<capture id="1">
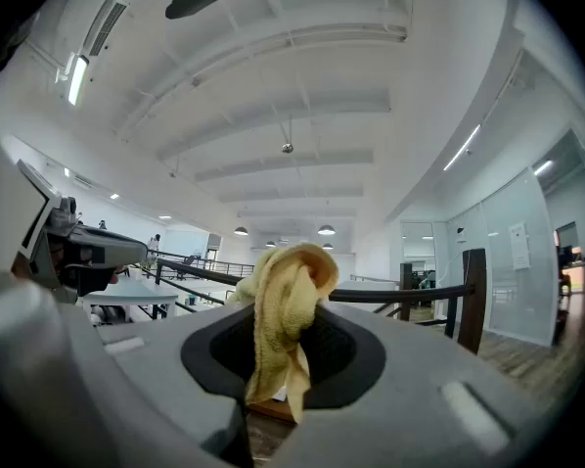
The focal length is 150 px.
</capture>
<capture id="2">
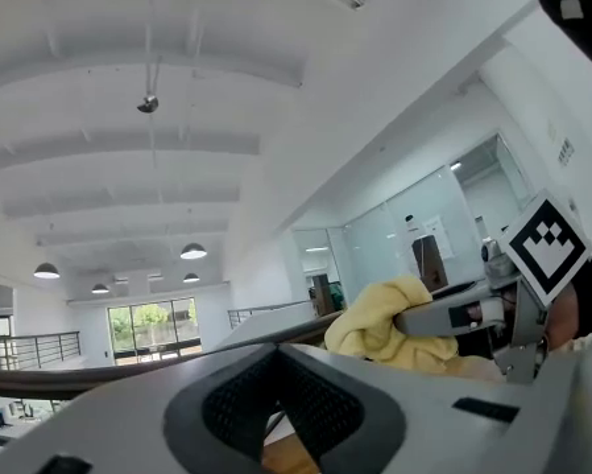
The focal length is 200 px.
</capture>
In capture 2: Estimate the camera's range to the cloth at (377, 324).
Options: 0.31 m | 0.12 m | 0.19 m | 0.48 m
0.19 m
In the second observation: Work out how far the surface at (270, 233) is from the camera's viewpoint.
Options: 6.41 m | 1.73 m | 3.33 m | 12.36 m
3.33 m
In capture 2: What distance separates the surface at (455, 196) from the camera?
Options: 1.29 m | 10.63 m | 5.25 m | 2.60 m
2.60 m
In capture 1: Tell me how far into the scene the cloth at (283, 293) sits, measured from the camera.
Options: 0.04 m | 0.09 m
0.09 m
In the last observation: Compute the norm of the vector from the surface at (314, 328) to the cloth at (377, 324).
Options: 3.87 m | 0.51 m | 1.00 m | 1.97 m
0.51 m
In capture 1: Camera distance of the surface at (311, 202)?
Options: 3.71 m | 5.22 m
5.22 m
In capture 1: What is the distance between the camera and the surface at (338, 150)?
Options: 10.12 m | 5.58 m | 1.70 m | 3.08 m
3.08 m
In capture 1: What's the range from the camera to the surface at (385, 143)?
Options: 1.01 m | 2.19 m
2.19 m
